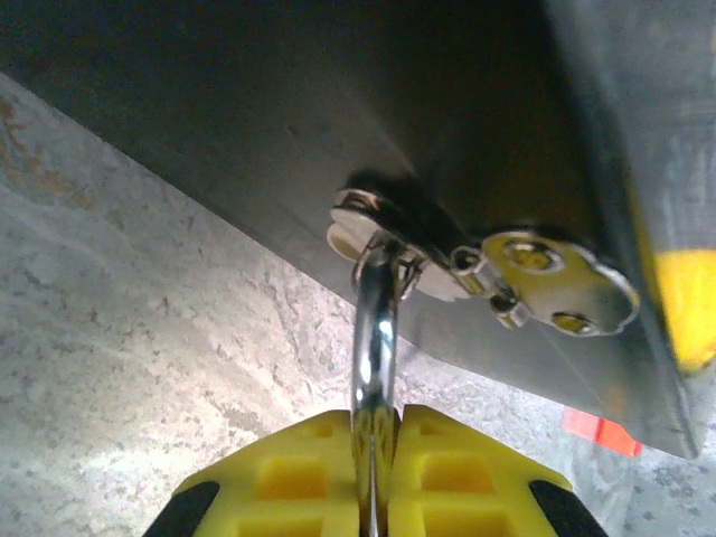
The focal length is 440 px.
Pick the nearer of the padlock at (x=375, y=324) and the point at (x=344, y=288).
Should be the padlock at (x=375, y=324).
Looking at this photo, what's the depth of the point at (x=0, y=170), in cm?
Somewhere near 7.1 centimetres.
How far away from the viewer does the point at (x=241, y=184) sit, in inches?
The camera is 3.1 inches from the point at (x=241, y=184).
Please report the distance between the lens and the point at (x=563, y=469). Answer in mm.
323 millimetres, roughly.
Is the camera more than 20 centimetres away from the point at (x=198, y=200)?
no
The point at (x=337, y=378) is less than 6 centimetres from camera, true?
no
